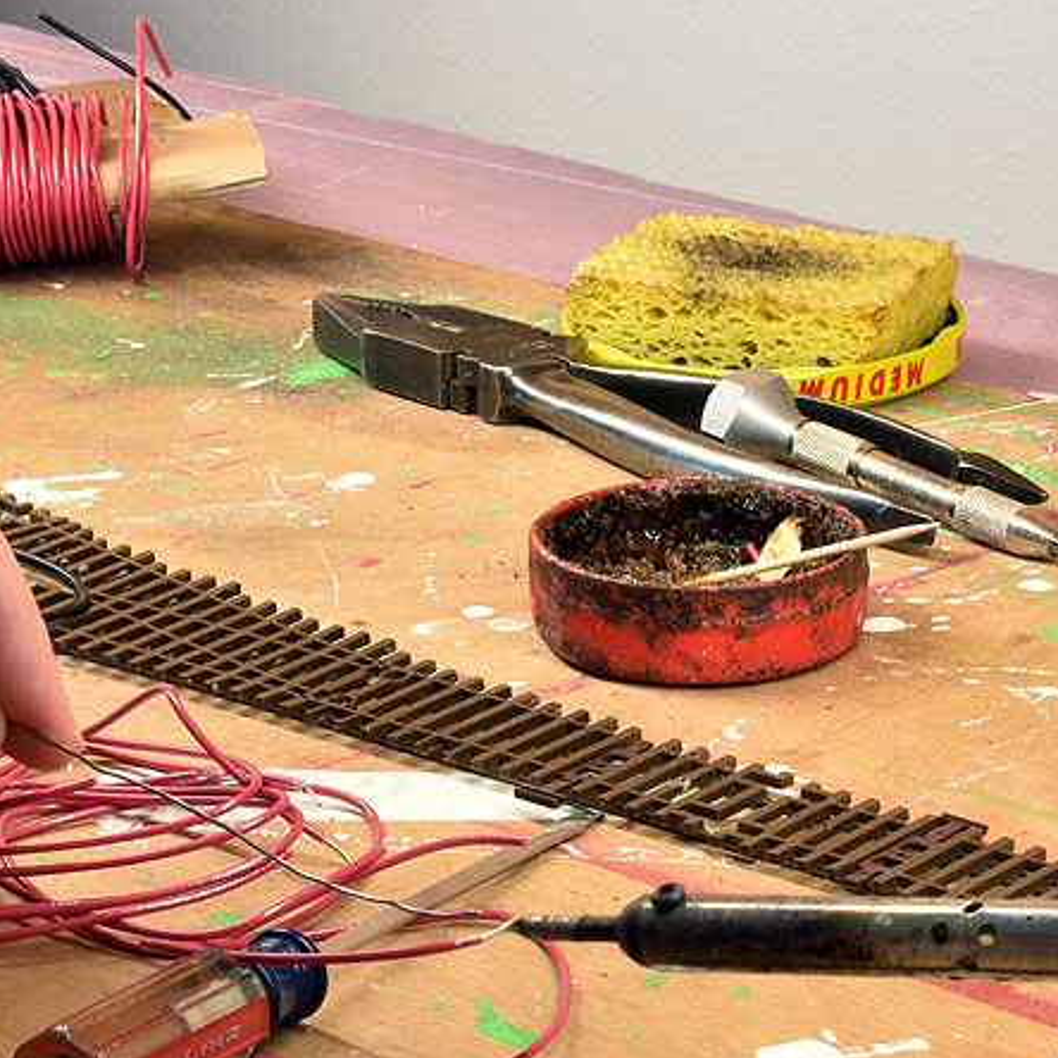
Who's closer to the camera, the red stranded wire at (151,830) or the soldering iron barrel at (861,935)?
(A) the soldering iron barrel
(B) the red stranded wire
(A)
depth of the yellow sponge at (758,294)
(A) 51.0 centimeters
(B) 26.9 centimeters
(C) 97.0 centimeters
(C)
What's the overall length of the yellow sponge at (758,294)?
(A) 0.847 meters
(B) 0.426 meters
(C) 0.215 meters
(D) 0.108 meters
(D)
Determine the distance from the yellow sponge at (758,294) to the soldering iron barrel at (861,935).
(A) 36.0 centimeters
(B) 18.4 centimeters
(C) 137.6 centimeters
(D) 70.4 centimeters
(A)
